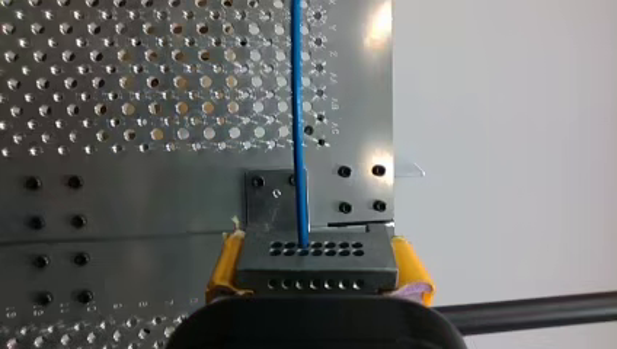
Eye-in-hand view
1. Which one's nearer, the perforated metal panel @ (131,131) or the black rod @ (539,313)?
The perforated metal panel
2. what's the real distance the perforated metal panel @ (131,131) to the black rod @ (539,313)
41.3 centimetres
